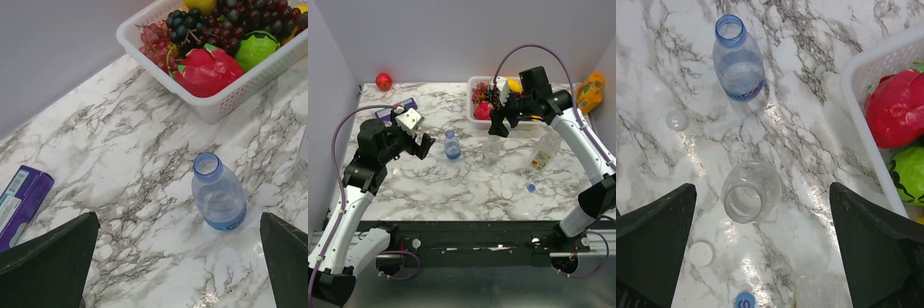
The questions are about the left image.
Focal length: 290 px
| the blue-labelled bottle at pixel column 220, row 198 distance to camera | 334 mm |
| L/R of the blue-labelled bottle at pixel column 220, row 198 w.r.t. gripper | right |
